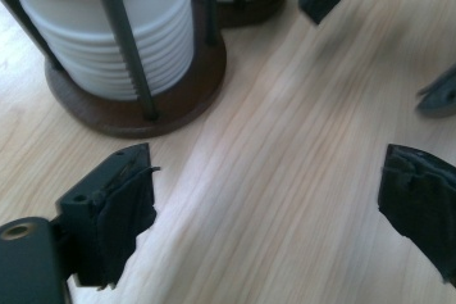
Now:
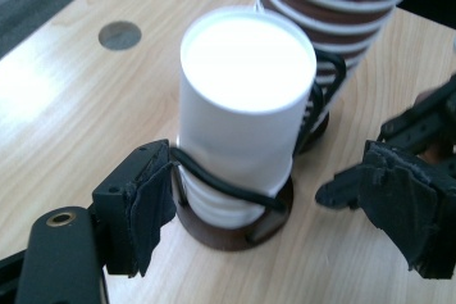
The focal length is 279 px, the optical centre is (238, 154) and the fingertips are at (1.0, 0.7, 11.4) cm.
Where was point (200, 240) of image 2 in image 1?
[78, 117]
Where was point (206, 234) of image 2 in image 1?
[85, 108]
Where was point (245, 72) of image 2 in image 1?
out of view
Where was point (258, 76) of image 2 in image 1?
out of view
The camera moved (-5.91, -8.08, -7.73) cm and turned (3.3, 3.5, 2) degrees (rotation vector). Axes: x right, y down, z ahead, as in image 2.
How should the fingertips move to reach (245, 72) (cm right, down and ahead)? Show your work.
Same point in image 1: out of view, so can't triangulate
Depth by eye: about 12.5 cm
Right of the camera = (x - centre x) * depth / focal length = (245 - 238) * 12.5 / 279 = 0.3 cm
Down from the camera = (y - centre y) * depth / focal length = (72 - 154) * 12.5 / 279 = -3.7 cm
From the fingertips = (right, down, depth) - fingertips = (0.3, -3.7, 12.5) - (1.0, 0.7, 11.4) = (-0.7, -4.4, 1.1) cm
Would the fingertips close on that exact spot? no
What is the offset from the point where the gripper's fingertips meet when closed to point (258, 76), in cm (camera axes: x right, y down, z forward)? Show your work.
Same point in image 1: out of view, so can't triangulate
Depth by eye: about 12.5 cm
Right of the camera = (x - centre x) * depth / focal length = (258 - 238) * 12.5 / 279 = 0.9 cm
Down from the camera = (y - centre y) * depth / focal length = (76 - 154) * 12.5 / 279 = -3.5 cm
From the fingertips = (right, down, depth) - fingertips = (0.9, -3.5, 12.5) - (1.0, 0.7, 11.4) = (-0.1, -4.2, 1.1) cm
Would the fingertips close on that exact spot? no
